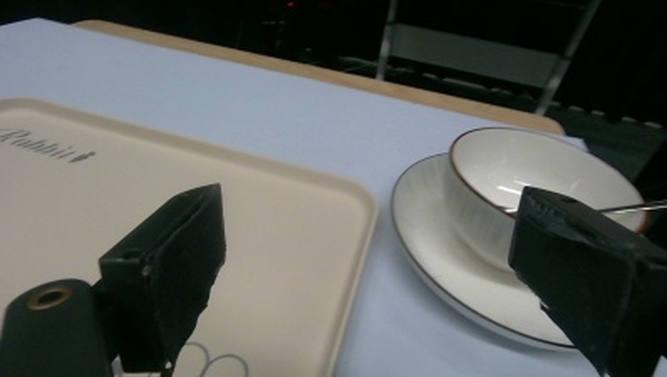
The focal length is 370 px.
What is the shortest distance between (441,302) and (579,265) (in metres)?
0.174

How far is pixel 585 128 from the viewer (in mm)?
1927

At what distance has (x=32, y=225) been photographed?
0.245 m

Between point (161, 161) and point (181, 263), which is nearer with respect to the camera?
point (181, 263)

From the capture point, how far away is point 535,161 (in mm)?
264

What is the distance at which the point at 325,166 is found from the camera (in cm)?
33.8

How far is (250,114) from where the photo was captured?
400 mm

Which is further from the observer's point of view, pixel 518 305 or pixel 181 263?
pixel 518 305

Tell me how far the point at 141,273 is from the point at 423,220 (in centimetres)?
22.1

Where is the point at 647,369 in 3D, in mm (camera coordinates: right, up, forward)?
(56, -33, 65)

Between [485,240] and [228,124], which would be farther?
[228,124]

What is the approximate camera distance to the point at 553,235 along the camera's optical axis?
0.079 meters

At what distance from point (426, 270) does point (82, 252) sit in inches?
8.59

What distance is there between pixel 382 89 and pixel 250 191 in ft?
1.034

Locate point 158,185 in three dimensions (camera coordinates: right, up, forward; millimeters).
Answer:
(-140, 3, 290)

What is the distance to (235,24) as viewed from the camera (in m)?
1.493

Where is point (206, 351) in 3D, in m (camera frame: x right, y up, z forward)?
(-0.067, -0.087, 0.192)

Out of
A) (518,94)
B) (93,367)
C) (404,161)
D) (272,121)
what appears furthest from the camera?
(518,94)

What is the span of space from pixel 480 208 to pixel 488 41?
65.36 inches

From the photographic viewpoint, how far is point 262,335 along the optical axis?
202mm

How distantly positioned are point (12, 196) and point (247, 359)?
0.219 metres

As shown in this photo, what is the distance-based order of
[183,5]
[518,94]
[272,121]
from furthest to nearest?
[518,94] > [183,5] > [272,121]

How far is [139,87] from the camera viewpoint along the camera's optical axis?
16.54 inches
